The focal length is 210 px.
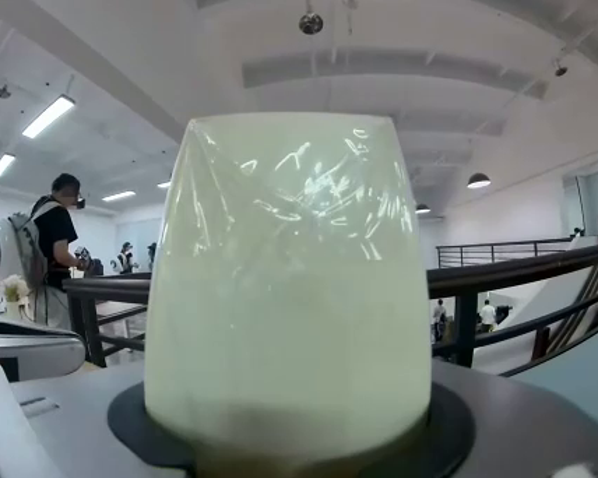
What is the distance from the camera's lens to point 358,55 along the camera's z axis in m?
2.37

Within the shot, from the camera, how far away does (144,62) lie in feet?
3.05

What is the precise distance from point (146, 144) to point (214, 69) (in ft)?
9.88

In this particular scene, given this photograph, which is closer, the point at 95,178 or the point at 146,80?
the point at 146,80

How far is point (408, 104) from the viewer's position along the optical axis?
3346 millimetres

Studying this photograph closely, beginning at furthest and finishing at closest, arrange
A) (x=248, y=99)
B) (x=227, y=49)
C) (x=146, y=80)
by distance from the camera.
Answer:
(x=248, y=99)
(x=227, y=49)
(x=146, y=80)

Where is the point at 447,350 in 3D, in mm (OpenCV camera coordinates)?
(463, 341, 538)

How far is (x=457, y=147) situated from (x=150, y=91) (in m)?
6.25

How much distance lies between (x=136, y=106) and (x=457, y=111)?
5185mm

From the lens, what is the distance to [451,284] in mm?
496

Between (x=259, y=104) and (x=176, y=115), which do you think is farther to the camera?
(x=259, y=104)

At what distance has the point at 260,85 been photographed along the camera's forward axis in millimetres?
2716

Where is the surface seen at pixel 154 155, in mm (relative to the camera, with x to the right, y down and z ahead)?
(-3443, -2006, 4222)

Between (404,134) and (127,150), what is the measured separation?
619.2 cm

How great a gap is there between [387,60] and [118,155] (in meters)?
5.79

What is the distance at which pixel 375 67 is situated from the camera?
2523 mm

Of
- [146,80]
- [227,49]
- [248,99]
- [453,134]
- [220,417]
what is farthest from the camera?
[453,134]

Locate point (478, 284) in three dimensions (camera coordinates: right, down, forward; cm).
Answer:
(50.3, 12.6, 48.9)

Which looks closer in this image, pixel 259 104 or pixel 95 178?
pixel 259 104

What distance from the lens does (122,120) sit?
9.238ft

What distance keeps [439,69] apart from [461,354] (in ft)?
12.77

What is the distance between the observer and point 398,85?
2902 millimetres

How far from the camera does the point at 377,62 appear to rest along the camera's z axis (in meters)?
2.49
